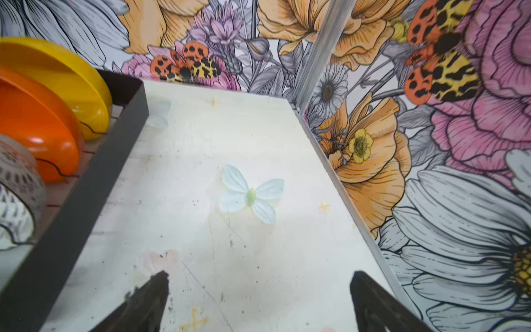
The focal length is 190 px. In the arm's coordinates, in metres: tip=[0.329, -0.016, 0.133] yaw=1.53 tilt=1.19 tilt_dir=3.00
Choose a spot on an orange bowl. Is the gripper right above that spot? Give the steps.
Orange bowl: at (54, 129)
Spot straight below the gripper: (227, 315)
Error right in the picture ≈ -0.208 m
Error up in the picture ≈ 0.144 m
Picture right, in the arm's axes = (cos(yaw), sin(yaw)) = (cos(1.53), sin(1.53)) = (0.041, 0.999)
Picture up, in the arm's axes = (-sin(yaw), cos(yaw)) = (-0.999, 0.041)
Move = error right · picture right + error up · picture up = -0.208 · (0.041, 0.999) + 0.144 · (-0.999, 0.041) = (-0.152, -0.202) m
Goal = tip + move = (0.329, -0.016) + (-0.152, -0.202) = (0.177, -0.218) m
Distance to move = √((-0.152)² + (-0.202)²) = 0.253 m
Lined up (within 0.02 m)? 0.253 ≥ 0.02, so no
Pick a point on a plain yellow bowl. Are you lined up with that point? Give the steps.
Plain yellow bowl: at (39, 59)
Spot straight below the gripper: (227, 315)
Error right in the picture ≈ -0.256 m
Error up in the picture ≈ 0.223 m
Picture right, in the arm's axes = (cos(yaw), sin(yaw)) = (cos(1.53), sin(1.53)) = (0.041, 0.999)
Picture up, in the arm's axes = (-sin(yaw), cos(yaw)) = (-0.999, 0.041)
Move = error right · picture right + error up · picture up = -0.256 · (0.041, 0.999) + 0.223 · (-0.999, 0.041) = (-0.233, -0.247) m
Goal = tip + move = (0.329, -0.016) + (-0.233, -0.247) = (0.096, -0.263) m
Distance to move = √((-0.233)² + (-0.247)²) = 0.340 m
Lined up (within 0.02 m)? 0.340 ≥ 0.02, so no
